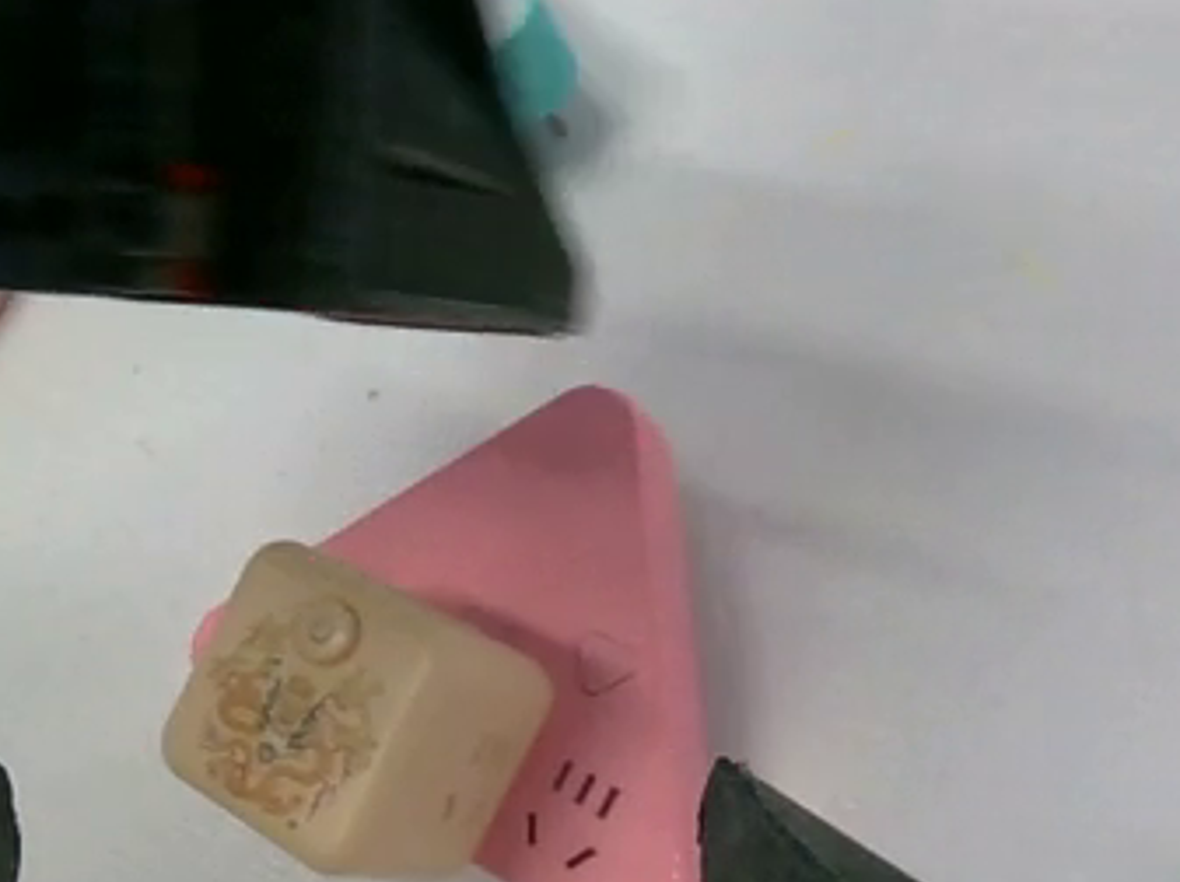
In a mirrored copy of this image, which would be further left, the beige cube adapter at [351, 719] or the pink triangular socket block at [547, 537]? Return JSON.
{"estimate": "the pink triangular socket block"}

If someone who confuses left with right were asked to point at the object on the right here, which would they point at, the pink triangular socket block at [547, 537] or the beige cube adapter at [351, 719]? Return JSON.
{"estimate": "the beige cube adapter"}

